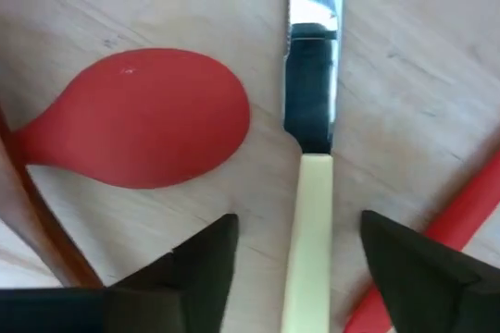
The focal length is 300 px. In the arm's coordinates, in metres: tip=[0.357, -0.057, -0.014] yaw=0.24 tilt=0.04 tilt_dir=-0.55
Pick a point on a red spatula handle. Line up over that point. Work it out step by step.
Red spatula handle: at (488, 185)
Spot straight below the gripper: (296, 221)
Gap right in the image ≈ 0.060 m
Gap up in the image ≈ 0.018 m
Image right, in the arm's axes = (cos(yaw), sin(yaw)) = (cos(0.24), sin(0.24)) = (0.971, 0.238)
Image up, in the arm's axes = (-sin(yaw), cos(yaw)) = (-0.238, 0.971)
Move = gap right × image right + gap up × image up = 0.060 × (0.971, 0.238) + 0.018 × (-0.238, 0.971) = (0.054, 0.032) m
Goal = tip + move = (0.357, -0.057) + (0.054, 0.032) = (0.411, -0.025) m
Distance to move = √(0.054² + 0.032²) = 0.063 m
Already lined up (within 0.02 m)? 0.063 ≥ 0.02, so no
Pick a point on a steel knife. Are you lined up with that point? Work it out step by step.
Steel knife: at (307, 176)
Spot straight below the gripper: (296, 221)
Gap right in the image ≈ 0.001 m
Gap up in the image ≈ 0.024 m
Image right, in the arm's axes = (cos(yaw), sin(yaw)) = (cos(0.24), sin(0.24)) = (0.971, 0.238)
Image up, in the arm's axes = (-sin(yaw), cos(yaw)) = (-0.238, 0.971)
Move = gap right × image right + gap up × image up = 0.001 × (0.971, 0.238) + 0.024 × (-0.238, 0.971) = (-0.005, 0.024) m
Goal = tip + move = (0.357, -0.057) + (-0.005, 0.024) = (0.352, -0.033) m
Distance to move = √((-0.005)² + 0.024²) = 0.025 m
Lined up (within 0.02 m)? 0.025 ≥ 0.02, so no
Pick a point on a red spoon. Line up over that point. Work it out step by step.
Red spoon: at (141, 117)
Spot straight below the gripper: (296, 221)
Gap right in the image ≈ -0.046 m
Gap up in the image ≈ 0.041 m
Image right, in the arm's axes = (cos(yaw), sin(yaw)) = (cos(0.24), sin(0.24)) = (0.971, 0.238)
Image up, in the arm's axes = (-sin(yaw), cos(yaw)) = (-0.238, 0.971)
Move = gap right × image right + gap up × image up = -0.046 × (0.971, 0.238) + 0.041 × (-0.238, 0.971) = (-0.054, 0.029) m
Goal = tip + move = (0.357, -0.057) + (-0.054, 0.029) = (0.303, -0.028) m
Distance to move = √((-0.054)² + 0.029²) = 0.061 m
Already lined up (within 0.02 m)? 0.061 ≥ 0.02, so no
